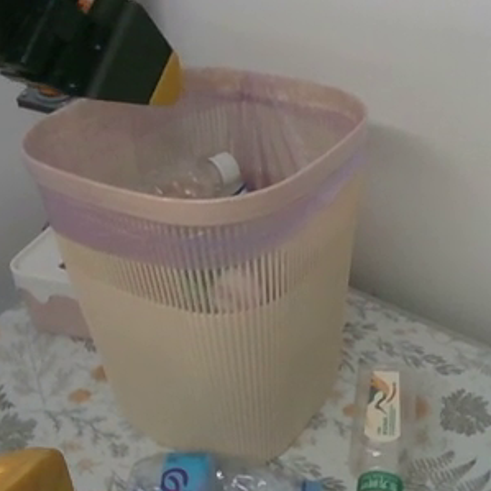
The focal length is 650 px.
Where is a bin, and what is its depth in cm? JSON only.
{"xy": [211, 299], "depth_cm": 47.3}
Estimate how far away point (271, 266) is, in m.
0.48
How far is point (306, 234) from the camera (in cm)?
50.3
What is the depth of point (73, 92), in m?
0.35
